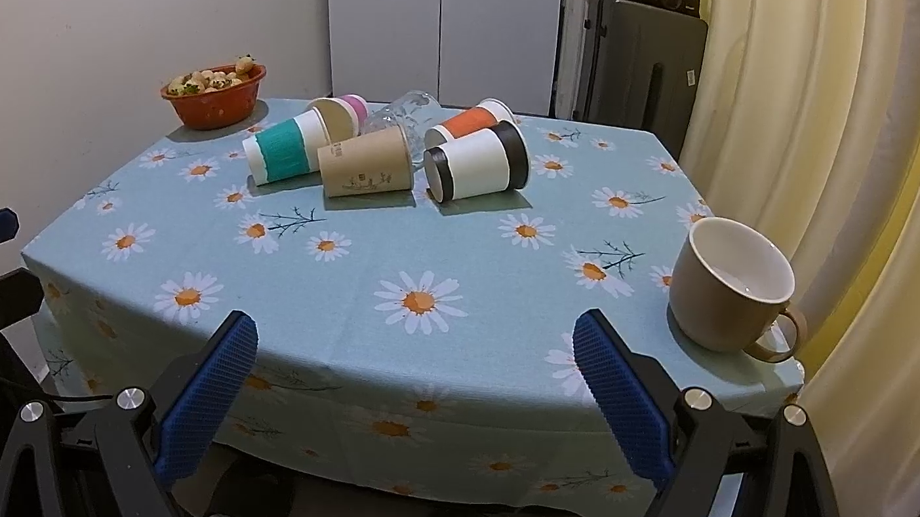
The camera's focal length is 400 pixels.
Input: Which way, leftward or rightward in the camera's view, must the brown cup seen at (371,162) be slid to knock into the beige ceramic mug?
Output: Rightward.
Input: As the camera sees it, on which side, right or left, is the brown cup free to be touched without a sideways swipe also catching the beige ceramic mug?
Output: Left.
